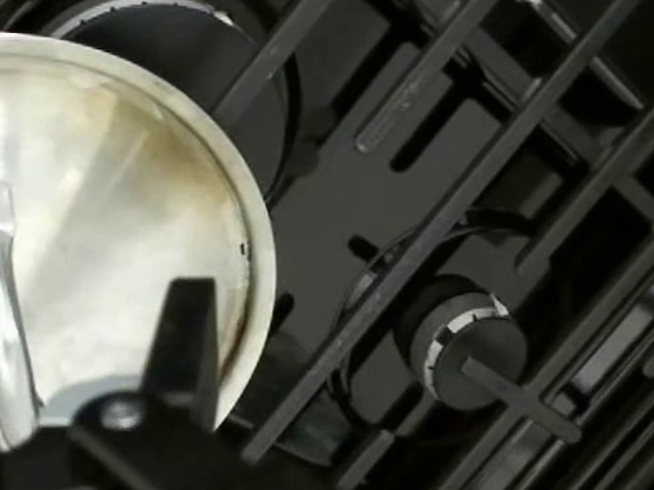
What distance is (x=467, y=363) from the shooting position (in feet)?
1.561

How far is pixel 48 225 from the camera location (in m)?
0.321

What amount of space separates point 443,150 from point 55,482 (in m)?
0.326

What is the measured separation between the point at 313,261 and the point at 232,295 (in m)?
0.070

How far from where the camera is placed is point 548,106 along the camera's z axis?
1.352ft

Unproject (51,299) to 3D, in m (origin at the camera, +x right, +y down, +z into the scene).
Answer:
(-0.091, 0.018, 0.330)

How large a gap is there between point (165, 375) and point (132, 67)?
0.663 ft

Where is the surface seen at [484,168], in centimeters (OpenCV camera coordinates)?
(6.4, -3.2, 41.2)

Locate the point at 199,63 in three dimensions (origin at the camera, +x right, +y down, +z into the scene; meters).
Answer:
(-0.045, -0.065, 0.355)

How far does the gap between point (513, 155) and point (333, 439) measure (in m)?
0.167

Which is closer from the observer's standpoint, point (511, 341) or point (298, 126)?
point (298, 126)

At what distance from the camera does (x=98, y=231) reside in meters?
0.330

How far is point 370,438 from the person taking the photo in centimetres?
49.2

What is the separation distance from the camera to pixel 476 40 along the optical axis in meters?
0.396

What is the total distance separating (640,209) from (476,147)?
0.084m

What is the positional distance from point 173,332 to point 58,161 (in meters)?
0.195

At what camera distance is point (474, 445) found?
48.8cm

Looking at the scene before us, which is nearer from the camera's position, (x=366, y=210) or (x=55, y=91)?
(x=55, y=91)

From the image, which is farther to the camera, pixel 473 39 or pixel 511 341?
pixel 511 341

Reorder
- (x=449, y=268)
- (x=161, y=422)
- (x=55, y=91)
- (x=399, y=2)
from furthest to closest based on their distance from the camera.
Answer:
1. (x=449, y=268)
2. (x=399, y=2)
3. (x=55, y=91)
4. (x=161, y=422)

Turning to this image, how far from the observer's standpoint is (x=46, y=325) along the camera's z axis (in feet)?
1.091

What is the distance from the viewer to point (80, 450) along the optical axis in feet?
0.367

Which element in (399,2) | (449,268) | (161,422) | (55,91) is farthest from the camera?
(449,268)
